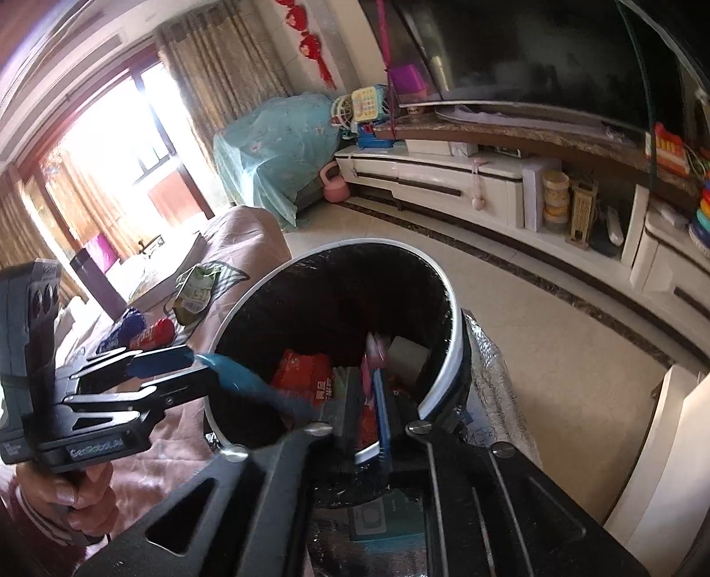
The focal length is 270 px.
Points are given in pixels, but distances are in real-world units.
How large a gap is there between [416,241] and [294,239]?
2.324 feet

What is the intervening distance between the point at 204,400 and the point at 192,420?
0.039 meters

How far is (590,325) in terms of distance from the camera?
571 millimetres

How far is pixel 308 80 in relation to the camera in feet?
5.236

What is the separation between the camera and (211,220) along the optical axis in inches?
23.55

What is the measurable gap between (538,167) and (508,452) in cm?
87.7

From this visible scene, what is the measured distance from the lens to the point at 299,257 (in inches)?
10.24

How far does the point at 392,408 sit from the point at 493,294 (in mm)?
807

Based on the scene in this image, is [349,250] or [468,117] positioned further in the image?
[468,117]

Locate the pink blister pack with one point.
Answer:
[371,355]

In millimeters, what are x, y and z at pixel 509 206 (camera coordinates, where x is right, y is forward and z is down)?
(480, 752, -318)

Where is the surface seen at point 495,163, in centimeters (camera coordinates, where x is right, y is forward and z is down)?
(44.9, 74.7, -47.4)

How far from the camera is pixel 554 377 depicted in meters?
0.536

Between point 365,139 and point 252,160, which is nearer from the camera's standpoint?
point 365,139

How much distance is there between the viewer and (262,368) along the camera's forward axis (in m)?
0.243

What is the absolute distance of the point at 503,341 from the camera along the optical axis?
662 millimetres

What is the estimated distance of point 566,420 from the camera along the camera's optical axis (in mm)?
452
